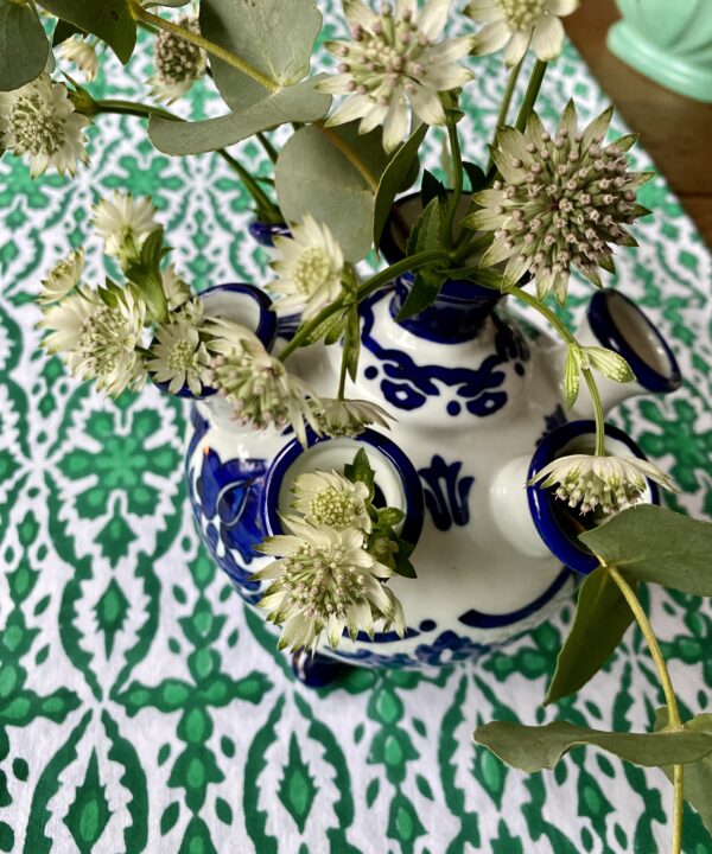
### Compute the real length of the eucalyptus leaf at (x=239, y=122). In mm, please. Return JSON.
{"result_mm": 46}

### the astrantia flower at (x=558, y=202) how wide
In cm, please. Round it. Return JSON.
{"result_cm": 4}

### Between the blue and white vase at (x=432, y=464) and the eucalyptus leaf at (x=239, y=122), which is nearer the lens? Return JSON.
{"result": "eucalyptus leaf"}

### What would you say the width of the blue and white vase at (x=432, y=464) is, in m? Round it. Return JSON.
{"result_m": 0.17}

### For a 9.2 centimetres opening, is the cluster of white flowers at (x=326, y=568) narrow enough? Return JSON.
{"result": true}

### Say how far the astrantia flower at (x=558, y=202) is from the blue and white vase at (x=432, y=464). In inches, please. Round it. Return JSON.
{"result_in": 5}

